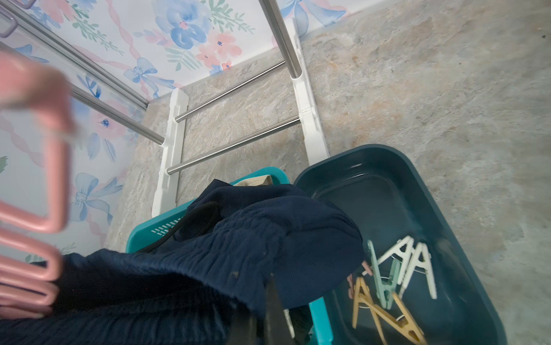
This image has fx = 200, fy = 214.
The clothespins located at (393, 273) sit 27.7 centimeters from the camera.
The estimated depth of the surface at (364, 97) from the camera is 39.7 centimeters.
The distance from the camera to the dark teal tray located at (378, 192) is 32.4 centimeters.
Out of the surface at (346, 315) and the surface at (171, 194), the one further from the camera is the surface at (171, 194).
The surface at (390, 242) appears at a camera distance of 29.6 centimeters.
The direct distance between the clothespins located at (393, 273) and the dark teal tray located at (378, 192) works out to 10.7 centimeters.
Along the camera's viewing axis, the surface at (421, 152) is 32.5 centimeters out.
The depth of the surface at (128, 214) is 58.3 centimeters.
